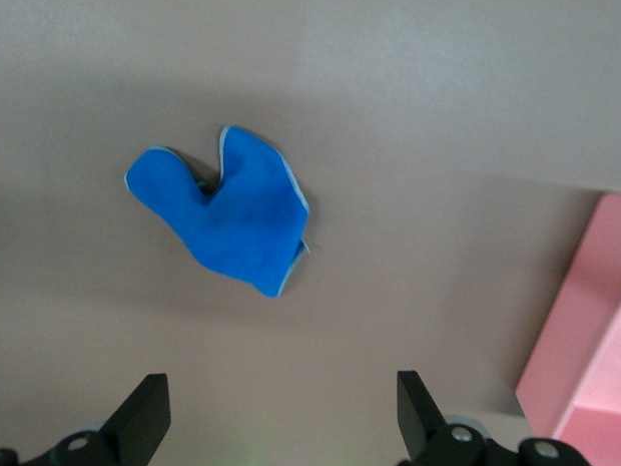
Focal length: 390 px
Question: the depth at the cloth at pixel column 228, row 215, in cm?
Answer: Approximately 43.1 cm.

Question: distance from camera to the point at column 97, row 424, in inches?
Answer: Approximately 23.2 in.

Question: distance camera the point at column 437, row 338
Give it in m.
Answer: Approximately 0.510 m.

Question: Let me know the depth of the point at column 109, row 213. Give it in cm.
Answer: Approximately 47.0 cm.

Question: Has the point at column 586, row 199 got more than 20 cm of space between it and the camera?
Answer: Yes.

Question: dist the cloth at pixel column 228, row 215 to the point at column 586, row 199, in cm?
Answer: Approximately 40.2 cm.

